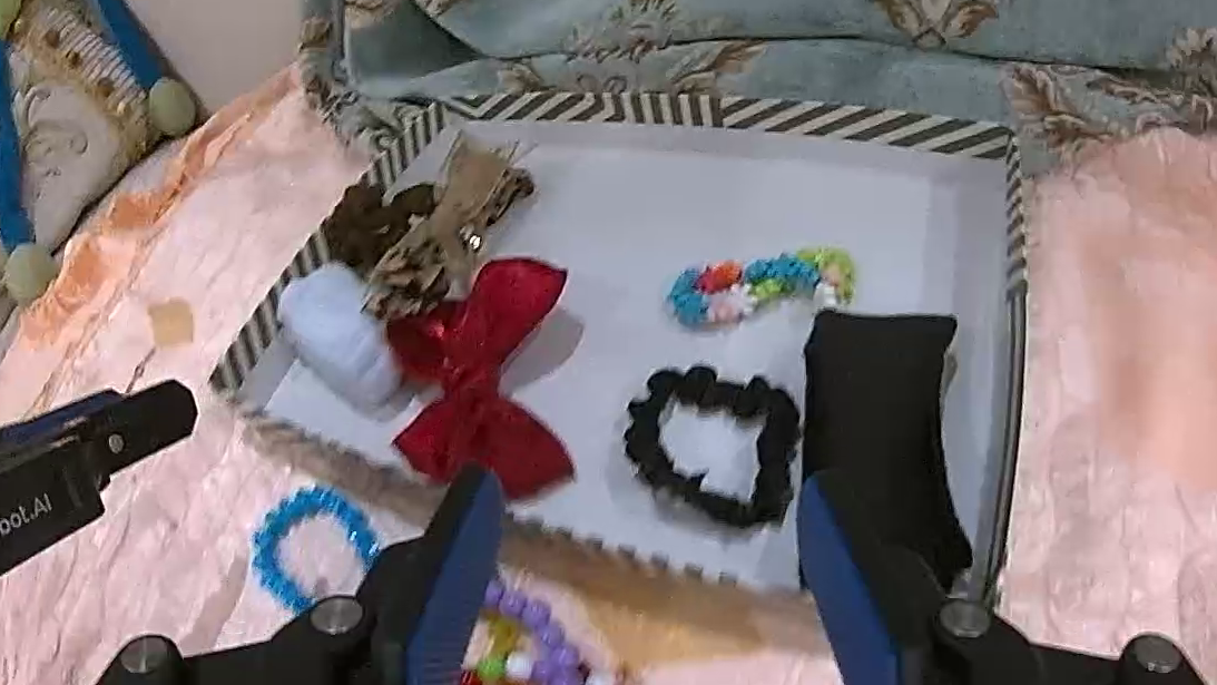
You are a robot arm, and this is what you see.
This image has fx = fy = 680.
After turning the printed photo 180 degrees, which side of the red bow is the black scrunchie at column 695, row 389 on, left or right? left
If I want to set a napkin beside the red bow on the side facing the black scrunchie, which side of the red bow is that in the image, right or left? right
